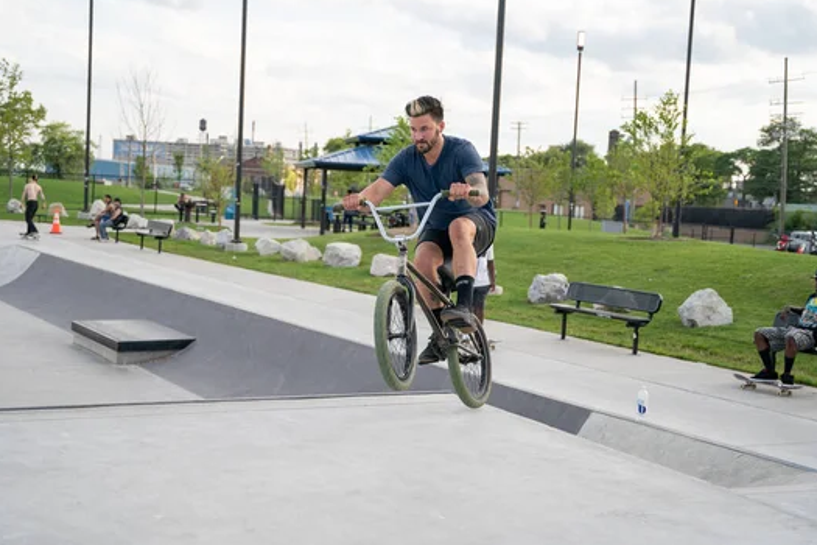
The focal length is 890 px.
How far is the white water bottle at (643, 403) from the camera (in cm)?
727.0
